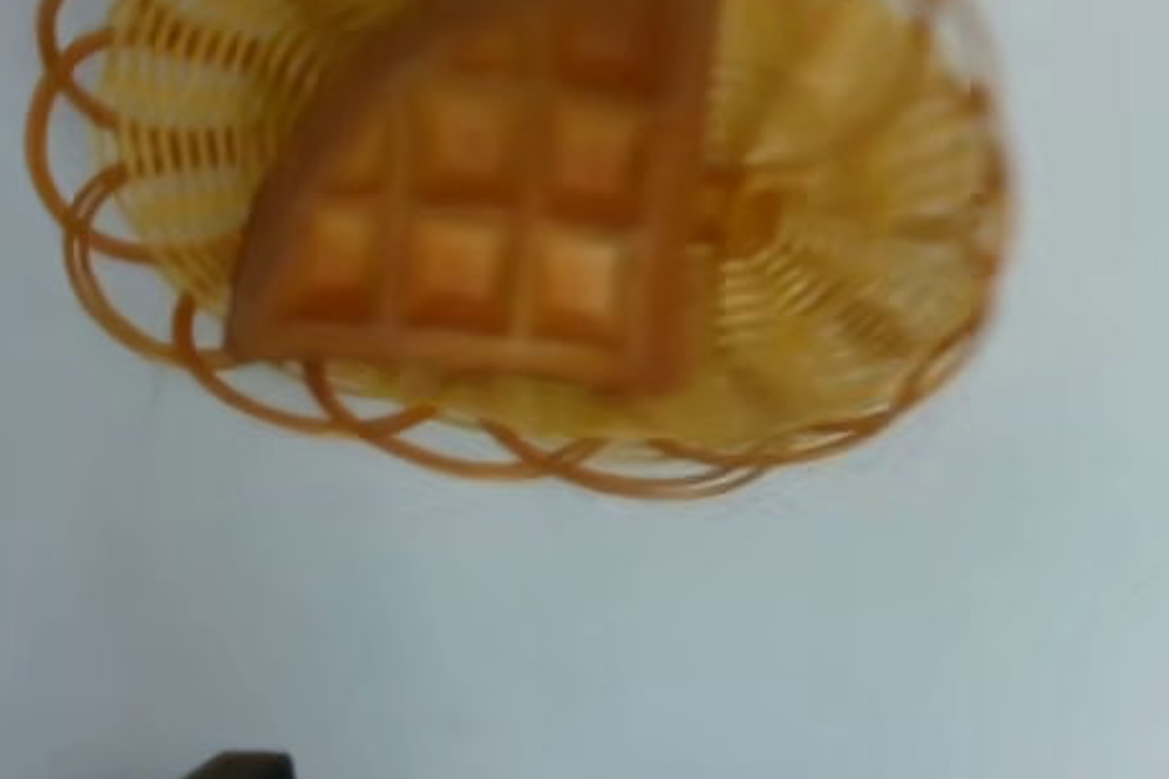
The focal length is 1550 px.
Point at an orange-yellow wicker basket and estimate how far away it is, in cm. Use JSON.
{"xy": [836, 250], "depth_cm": 31.5}
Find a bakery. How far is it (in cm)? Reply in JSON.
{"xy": [500, 169], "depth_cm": 27.2}
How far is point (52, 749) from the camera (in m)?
0.34
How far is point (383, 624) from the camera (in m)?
0.34
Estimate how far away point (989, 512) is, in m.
0.34
